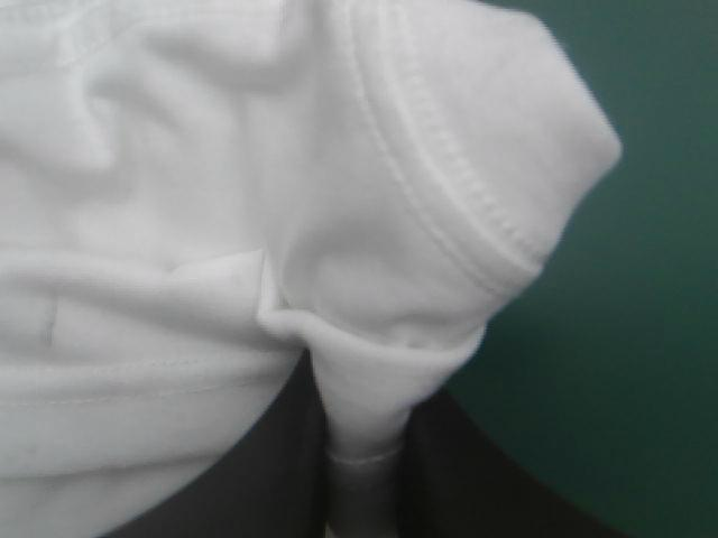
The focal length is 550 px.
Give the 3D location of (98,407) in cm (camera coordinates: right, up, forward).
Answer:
(-6.1, -3.8, 13.1)

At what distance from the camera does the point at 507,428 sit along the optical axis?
167 millimetres

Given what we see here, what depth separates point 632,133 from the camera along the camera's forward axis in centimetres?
15.9

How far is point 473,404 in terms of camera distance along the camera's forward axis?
16.7cm

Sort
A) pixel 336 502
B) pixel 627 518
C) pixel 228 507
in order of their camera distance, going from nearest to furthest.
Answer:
pixel 228 507, pixel 336 502, pixel 627 518

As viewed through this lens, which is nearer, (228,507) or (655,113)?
(228,507)

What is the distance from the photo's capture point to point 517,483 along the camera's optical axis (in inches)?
2.82

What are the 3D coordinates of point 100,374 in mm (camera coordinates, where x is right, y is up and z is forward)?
(-60, -31, 131)

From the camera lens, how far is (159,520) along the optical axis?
6.1 centimetres

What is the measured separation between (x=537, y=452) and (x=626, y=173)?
0.086 metres

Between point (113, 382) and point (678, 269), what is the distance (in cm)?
15.4

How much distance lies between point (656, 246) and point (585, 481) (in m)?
0.073

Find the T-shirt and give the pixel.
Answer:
(366, 393)

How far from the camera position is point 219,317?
126mm

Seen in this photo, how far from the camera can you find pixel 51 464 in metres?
0.131

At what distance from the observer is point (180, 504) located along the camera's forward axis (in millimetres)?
65

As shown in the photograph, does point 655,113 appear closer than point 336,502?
No

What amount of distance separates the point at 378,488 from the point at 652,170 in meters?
0.119
